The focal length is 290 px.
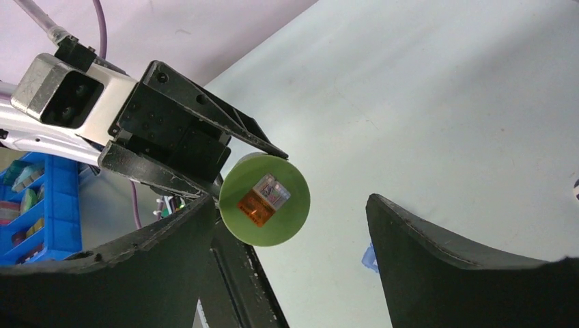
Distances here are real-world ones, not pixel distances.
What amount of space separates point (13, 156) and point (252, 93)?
0.74 m

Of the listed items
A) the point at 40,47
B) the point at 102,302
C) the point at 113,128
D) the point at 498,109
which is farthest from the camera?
the point at 40,47

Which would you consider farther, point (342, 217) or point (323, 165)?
point (323, 165)

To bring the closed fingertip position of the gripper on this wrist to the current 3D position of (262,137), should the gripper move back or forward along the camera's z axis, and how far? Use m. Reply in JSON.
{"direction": "forward", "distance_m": 0.107}

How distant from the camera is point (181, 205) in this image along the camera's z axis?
63.5cm

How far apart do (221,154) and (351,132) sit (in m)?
0.33

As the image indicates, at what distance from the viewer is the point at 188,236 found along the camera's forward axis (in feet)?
0.36

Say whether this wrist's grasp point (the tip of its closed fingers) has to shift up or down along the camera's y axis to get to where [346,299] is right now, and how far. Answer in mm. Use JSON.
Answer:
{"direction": "down", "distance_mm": 188}

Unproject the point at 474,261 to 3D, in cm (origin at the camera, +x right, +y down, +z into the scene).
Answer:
(4.1, 2.1, 6.5)

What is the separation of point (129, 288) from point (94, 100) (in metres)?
0.20

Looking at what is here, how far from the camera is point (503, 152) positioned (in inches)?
17.61

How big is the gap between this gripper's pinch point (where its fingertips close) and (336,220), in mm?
368

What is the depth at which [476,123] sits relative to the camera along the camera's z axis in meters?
0.48

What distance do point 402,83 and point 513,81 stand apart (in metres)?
0.18

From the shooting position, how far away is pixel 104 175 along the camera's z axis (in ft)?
2.52

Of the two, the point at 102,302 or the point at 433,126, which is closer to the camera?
the point at 102,302

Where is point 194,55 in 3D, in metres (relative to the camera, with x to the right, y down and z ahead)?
(-0.248, -0.280, 0.743)

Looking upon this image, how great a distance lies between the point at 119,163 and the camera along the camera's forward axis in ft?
0.73

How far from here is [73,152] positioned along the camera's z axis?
1.478 ft

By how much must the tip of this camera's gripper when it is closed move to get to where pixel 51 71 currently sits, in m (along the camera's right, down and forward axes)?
(-0.151, -0.076, 0.034)

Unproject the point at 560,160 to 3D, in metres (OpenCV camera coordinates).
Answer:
(0.385, -0.006, 0.416)

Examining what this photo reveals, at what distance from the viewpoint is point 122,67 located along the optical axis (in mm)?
686

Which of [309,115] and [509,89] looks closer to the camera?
[509,89]

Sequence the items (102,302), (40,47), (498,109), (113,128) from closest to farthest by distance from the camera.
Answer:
1. (102,302)
2. (113,128)
3. (498,109)
4. (40,47)

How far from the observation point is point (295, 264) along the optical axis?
0.50m

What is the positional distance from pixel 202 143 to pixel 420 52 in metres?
0.49

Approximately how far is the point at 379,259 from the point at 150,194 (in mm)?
661
